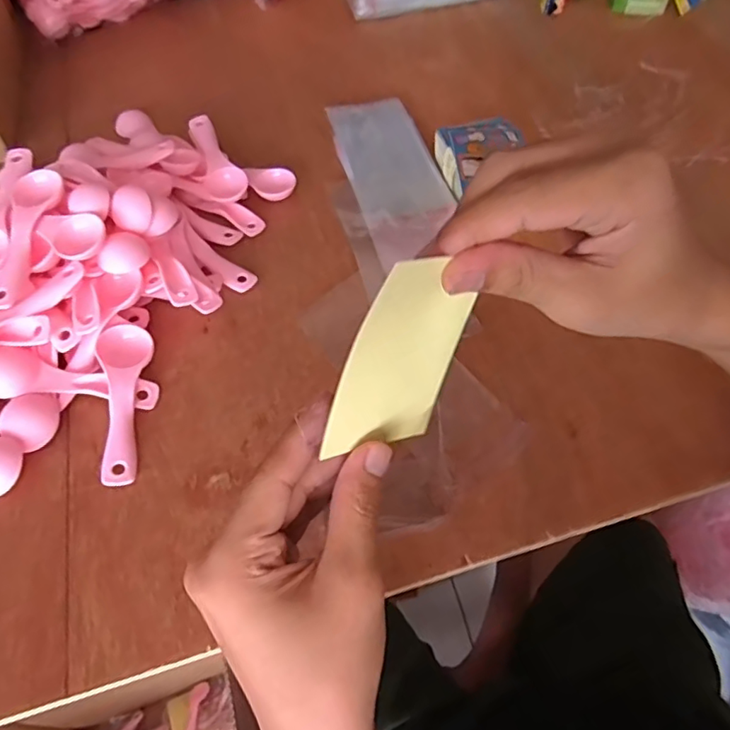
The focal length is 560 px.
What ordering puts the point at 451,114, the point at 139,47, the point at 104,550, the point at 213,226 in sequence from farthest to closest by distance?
the point at 139,47 → the point at 451,114 → the point at 213,226 → the point at 104,550

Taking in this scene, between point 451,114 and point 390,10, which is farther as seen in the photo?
point 390,10

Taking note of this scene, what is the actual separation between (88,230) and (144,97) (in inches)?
12.44

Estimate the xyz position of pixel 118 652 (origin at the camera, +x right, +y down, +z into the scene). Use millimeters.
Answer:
(-133, 155, 300)

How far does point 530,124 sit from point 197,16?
48.1 centimetres

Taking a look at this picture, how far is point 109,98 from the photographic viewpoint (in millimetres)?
626

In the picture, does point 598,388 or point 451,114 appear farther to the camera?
point 451,114

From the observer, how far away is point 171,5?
2.489ft

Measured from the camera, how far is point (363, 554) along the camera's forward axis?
0.718ft

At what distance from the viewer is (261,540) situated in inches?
8.11

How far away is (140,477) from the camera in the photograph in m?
0.357

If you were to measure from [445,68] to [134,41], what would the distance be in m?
0.395

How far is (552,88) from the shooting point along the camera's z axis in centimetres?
59.6

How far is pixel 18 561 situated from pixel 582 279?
1.128 feet

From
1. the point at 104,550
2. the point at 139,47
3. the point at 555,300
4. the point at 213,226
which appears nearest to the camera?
the point at 555,300

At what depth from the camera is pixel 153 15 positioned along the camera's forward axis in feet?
2.449

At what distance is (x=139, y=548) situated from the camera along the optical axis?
1.088ft

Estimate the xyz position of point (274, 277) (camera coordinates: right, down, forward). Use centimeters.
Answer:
(-7.5, -7.2, 46.0)

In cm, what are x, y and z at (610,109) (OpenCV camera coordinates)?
(25.5, -26.6, 57.8)

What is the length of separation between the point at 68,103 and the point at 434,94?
409 mm

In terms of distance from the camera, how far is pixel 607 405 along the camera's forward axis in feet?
1.238

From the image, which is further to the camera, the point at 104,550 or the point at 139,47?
the point at 139,47

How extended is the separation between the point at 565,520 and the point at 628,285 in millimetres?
173
